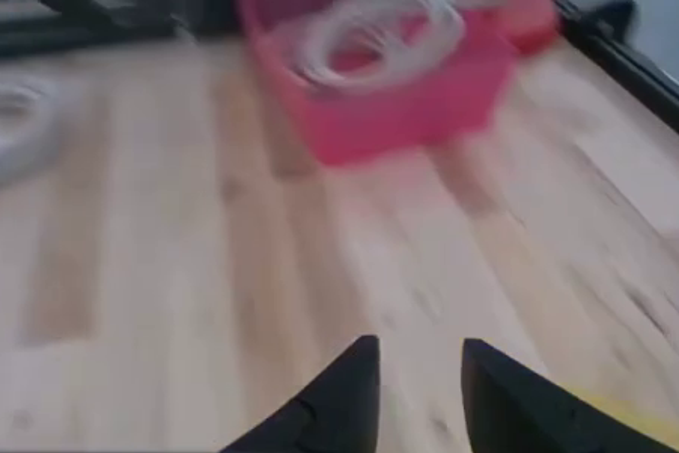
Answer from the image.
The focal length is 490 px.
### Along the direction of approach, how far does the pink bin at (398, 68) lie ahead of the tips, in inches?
13.1 in

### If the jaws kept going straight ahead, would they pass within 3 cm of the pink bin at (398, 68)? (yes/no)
no

